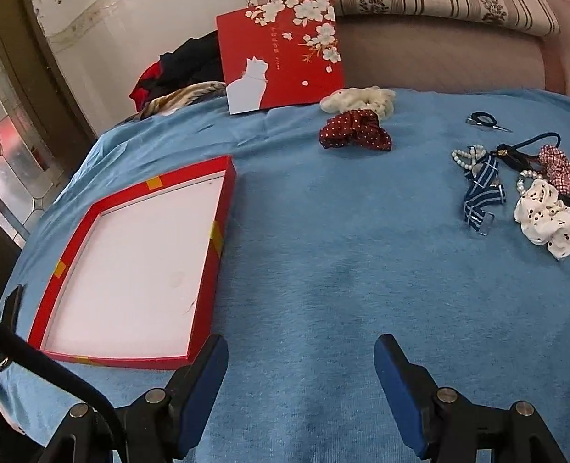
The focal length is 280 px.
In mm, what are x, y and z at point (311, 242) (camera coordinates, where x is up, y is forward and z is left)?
(-11, 264, -25)

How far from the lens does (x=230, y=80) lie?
516 millimetres

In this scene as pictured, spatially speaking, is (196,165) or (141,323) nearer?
(141,323)

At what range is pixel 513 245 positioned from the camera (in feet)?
0.67

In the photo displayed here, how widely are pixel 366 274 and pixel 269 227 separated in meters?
0.11

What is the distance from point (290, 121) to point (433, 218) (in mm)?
310

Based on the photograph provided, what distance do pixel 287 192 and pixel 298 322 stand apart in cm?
16.4

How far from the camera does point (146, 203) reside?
1.260ft

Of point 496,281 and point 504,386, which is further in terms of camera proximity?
point 496,281

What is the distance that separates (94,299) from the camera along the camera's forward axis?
27.4cm

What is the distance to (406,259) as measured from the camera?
8.93 inches

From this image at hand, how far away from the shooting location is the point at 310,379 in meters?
0.17

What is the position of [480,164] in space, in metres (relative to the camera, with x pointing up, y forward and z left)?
(0.091, 0.283, -0.238)

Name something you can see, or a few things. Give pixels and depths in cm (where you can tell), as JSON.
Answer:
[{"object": "red checked scrunchie", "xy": [563, 171]}, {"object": "white dotted scrunchie", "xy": [545, 222]}, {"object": "cream scrunchie", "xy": [360, 96], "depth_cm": 41.8}, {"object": "dark red dotted scrunchie", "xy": [354, 129], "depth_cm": 31.5}, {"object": "open red box", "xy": [222, 215], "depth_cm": 29.4}, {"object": "blue striped strap", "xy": [480, 190], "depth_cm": 25.2}]

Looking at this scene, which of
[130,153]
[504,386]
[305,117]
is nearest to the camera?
[504,386]

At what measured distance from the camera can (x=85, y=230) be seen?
0.37m

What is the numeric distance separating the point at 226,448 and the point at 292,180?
0.29 metres

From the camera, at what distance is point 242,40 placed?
471 millimetres
